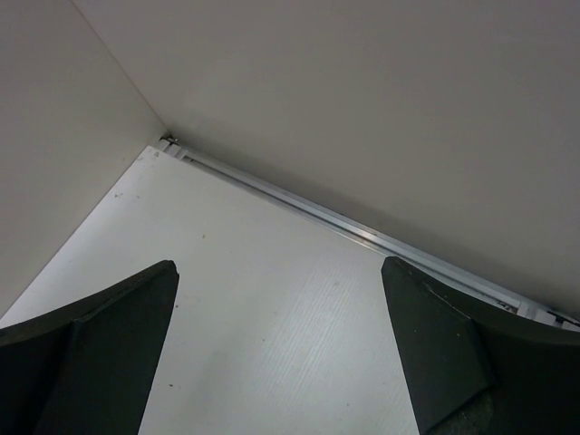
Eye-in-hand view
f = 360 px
Q: How far away does point 221,240 sit from the point where this was shot?
A) 172.6 centimetres
B) 30.0 centimetres
C) 53.7 centimetres
D) 96.3 centimetres
A: C) 53.7 centimetres
Q: the depth at point 235,368?
A) 44.5 centimetres
B) 19.0 centimetres
C) 29.1 centimetres
A: A) 44.5 centimetres
Q: Which one is closer to the lens, point 478,164 or point 62,282, in this image?
A) point 478,164
B) point 62,282
A: A) point 478,164
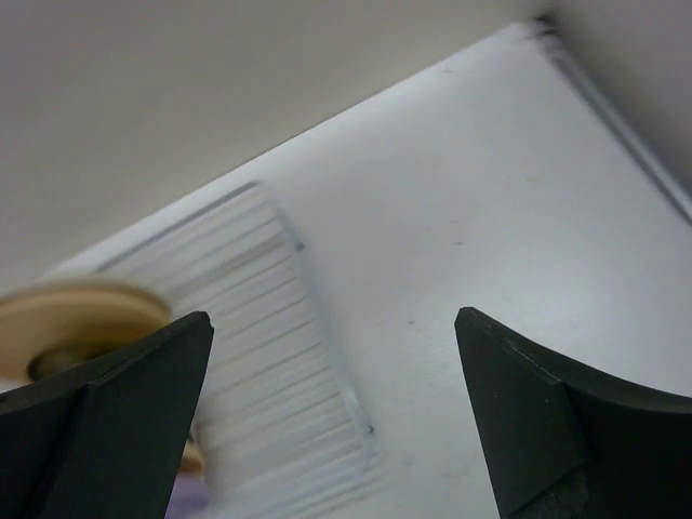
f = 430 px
Q: How far away does point 257,183 sit from the point where this was shot?
A) 115.3 centimetres
B) 60.1 centimetres
A: B) 60.1 centimetres
Q: the depth at point 444,292?
A) 47.0 centimetres
B) 102.5 centimetres
A: A) 47.0 centimetres
Q: Which one is closer to the lens, point 373,242 or point 49,438, in this image?
A) point 49,438
B) point 373,242
A: A) point 49,438
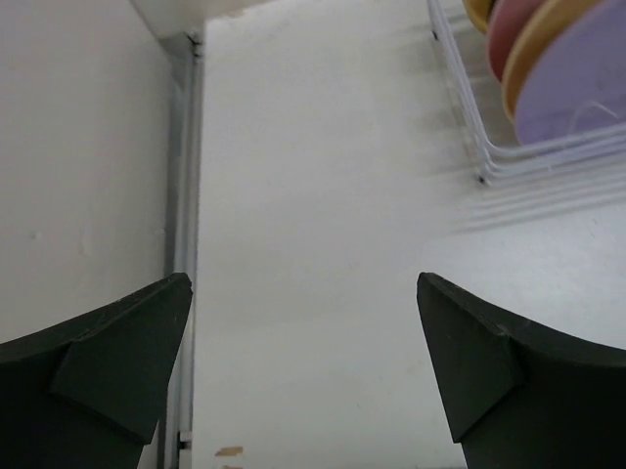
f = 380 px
Q: How far away does point 55,193 sit from the point where this was shot?
A) 408.8 centimetres
B) 87.2 centimetres
C) 40.3 centimetres
D) 188.8 centimetres
A: C) 40.3 centimetres
Q: the depth at point 201,292?
A) 77.2 centimetres
B) 48.3 centimetres
A: B) 48.3 centimetres
Q: Which one is closer to the lens, point 215,178 or point 245,19, in this image?
A) point 245,19
B) point 215,178
A: B) point 215,178
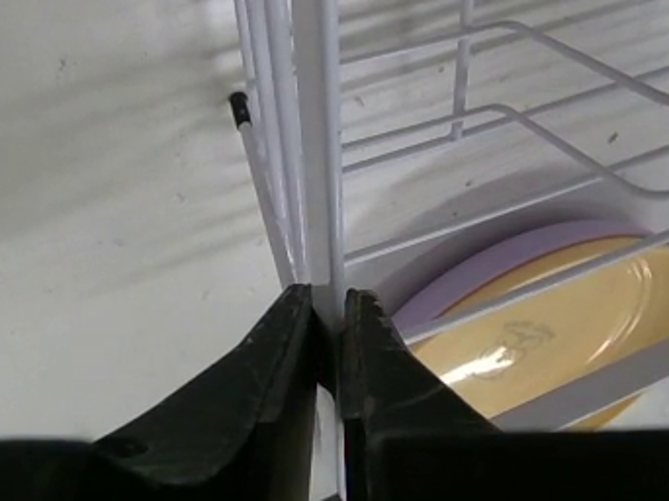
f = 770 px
Q: How far away does point 57,118 sit from the point where this was shot?
A) 20.9 centimetres
B) 98.7 centimetres
C) 45.4 centimetres
A: A) 20.9 centimetres
Q: the depth at point 664,141?
A) 54.6 centimetres
B) 13.1 centimetres
C) 21.0 centimetres
D) 33.9 centimetres
A: D) 33.9 centimetres
Q: Which one is closer to the lens, point 642,318 or point 640,169, in this image?
A) point 642,318
B) point 640,169
A: B) point 640,169
